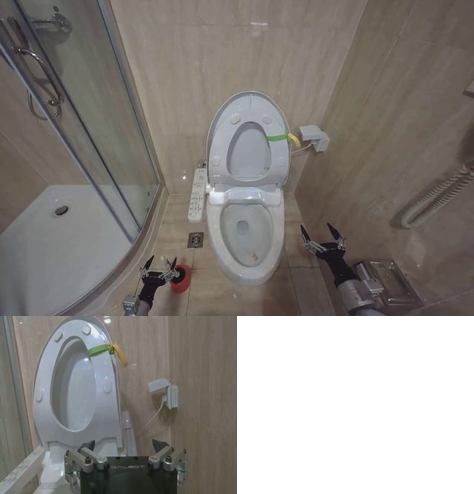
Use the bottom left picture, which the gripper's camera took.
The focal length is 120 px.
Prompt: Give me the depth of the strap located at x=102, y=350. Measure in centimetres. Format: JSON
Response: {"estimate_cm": 47.2}

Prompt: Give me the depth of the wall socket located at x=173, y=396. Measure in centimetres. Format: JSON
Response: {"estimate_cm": 66.6}

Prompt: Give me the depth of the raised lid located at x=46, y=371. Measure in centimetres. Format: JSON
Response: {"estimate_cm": 51.1}

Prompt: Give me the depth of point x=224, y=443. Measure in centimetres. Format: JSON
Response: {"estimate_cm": 32.7}

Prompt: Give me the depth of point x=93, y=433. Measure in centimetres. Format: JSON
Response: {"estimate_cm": 49.4}

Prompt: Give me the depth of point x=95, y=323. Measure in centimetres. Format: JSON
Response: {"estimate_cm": 51.9}

